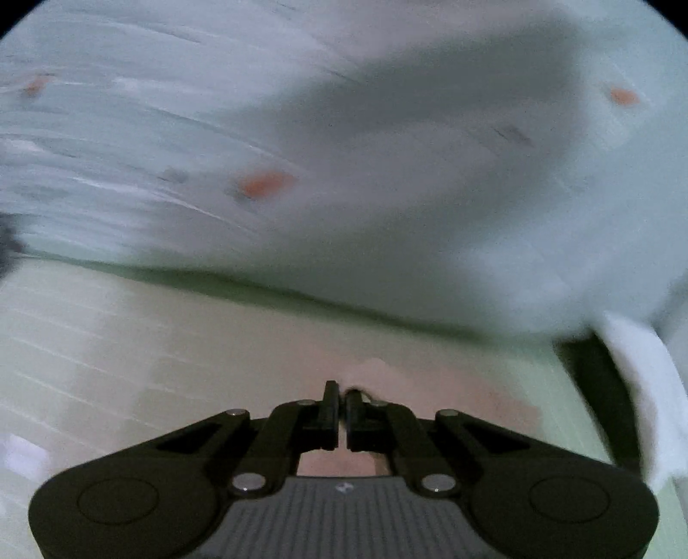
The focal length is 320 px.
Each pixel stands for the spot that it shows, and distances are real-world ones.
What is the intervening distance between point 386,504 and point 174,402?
30.2 centimetres

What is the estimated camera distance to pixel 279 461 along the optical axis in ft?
0.219

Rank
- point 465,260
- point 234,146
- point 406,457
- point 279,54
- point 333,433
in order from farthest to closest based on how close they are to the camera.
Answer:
point 465,260, point 234,146, point 279,54, point 333,433, point 406,457

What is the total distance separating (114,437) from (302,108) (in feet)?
1.217

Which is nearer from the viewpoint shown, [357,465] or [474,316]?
[357,465]

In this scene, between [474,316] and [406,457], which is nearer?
[406,457]

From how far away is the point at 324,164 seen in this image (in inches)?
12.40

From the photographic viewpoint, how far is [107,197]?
305mm

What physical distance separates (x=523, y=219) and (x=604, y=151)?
158 mm

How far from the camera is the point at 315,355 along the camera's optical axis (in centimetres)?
39.5

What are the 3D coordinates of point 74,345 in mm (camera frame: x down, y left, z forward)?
(39, 331, 281)

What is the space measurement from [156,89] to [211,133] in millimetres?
93

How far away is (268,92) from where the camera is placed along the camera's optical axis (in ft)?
0.861

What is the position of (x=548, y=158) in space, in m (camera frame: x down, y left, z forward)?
(-0.182, -0.232, 0.295)

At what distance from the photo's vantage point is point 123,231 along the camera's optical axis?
33.5 centimetres

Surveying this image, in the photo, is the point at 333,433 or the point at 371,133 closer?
the point at 333,433

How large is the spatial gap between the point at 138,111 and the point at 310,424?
381mm

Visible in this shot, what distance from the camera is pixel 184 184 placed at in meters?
0.314

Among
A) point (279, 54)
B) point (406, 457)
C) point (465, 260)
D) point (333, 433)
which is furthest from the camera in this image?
point (465, 260)

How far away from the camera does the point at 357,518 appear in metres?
0.050

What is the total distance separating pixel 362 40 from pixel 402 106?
0.271 feet

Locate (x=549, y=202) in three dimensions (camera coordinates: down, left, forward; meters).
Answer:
(-0.141, -0.252, 0.336)

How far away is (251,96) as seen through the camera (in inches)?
10.36
